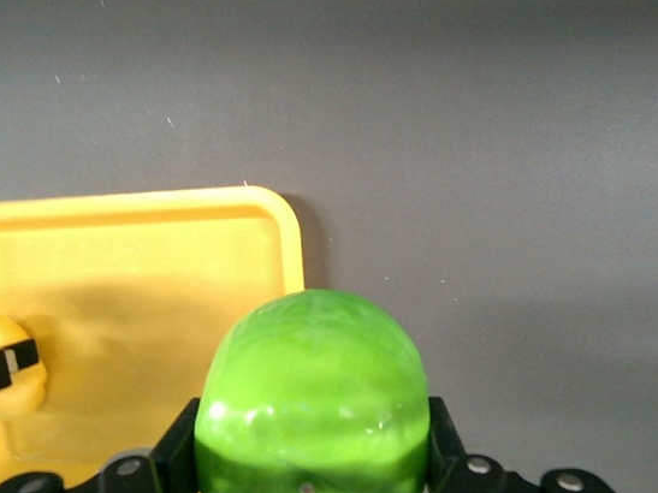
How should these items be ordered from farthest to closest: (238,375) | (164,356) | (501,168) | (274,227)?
(164,356) > (274,227) > (501,168) > (238,375)

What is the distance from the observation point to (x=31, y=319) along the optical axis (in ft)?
1.365

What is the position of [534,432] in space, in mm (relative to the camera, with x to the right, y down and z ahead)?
(160, 145, 353)

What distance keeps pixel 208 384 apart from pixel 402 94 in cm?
26.9

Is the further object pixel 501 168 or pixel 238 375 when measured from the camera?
pixel 501 168

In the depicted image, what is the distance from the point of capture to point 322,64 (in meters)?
0.350

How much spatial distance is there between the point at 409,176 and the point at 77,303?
11.94 inches

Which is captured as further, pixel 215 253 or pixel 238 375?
pixel 215 253

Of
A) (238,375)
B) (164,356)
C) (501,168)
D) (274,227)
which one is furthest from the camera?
(164,356)

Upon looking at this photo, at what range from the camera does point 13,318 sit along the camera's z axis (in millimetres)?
419

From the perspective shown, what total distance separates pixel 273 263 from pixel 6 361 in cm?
22.4

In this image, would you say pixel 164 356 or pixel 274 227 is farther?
pixel 164 356

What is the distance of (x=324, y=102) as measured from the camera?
1.159 feet

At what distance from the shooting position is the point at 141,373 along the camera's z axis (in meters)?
0.403

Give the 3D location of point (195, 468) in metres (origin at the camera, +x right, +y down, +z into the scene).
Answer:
(-0.039, 0.064, 0.133)

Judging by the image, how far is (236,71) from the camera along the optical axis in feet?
1.189

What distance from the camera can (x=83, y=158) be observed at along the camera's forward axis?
39.3 centimetres

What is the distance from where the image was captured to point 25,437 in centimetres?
43.2

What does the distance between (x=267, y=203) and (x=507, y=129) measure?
0.592 ft

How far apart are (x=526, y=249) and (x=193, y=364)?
0.931 feet

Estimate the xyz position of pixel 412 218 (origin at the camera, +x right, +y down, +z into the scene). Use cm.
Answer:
(6.3, -2.1, 35.1)

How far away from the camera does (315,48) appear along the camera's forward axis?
350mm

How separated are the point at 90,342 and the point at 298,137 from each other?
255 mm
